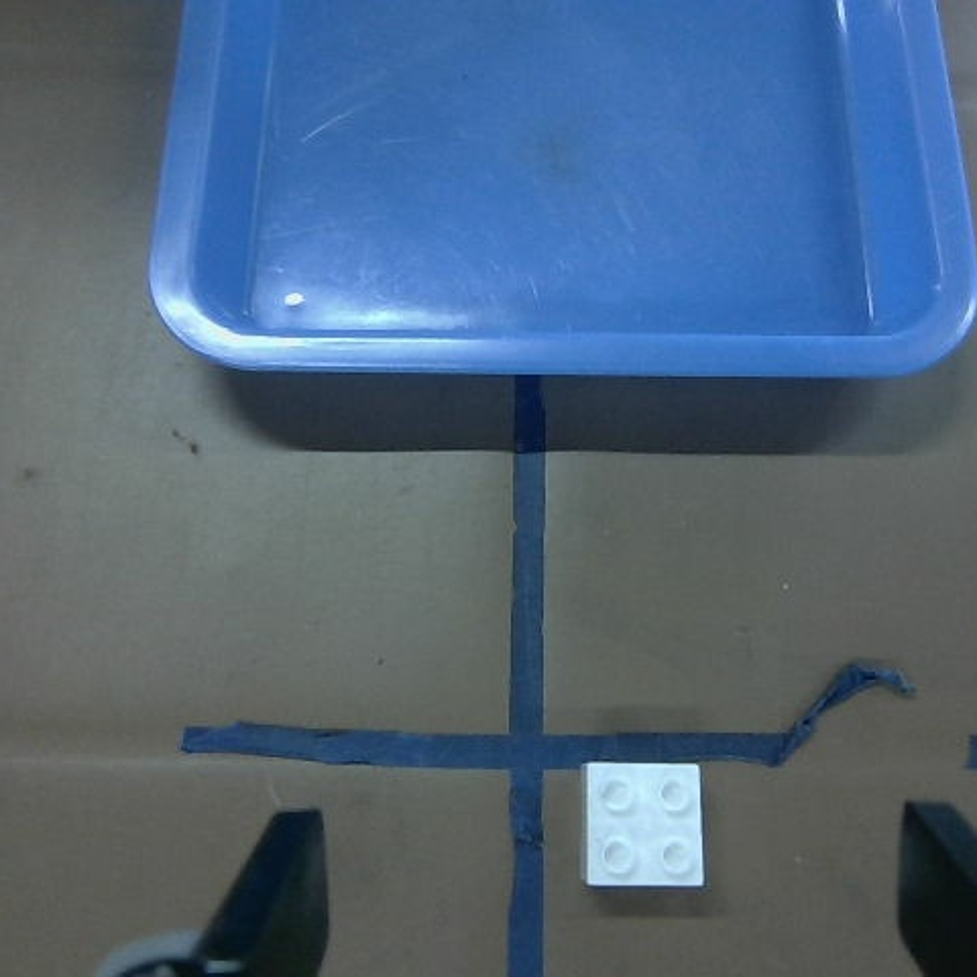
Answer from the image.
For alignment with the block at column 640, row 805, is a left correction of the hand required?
nope

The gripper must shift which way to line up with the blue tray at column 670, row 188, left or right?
right

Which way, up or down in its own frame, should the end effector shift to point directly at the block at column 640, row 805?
down

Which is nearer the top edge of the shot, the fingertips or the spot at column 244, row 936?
the fingertips

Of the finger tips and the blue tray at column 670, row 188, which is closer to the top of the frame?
the blue tray at column 670, row 188

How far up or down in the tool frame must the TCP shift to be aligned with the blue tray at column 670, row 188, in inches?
up: 5.9 in

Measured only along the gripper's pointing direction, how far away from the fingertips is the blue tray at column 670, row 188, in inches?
~7.9 in

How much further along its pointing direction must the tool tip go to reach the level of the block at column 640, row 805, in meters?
~0.099 m

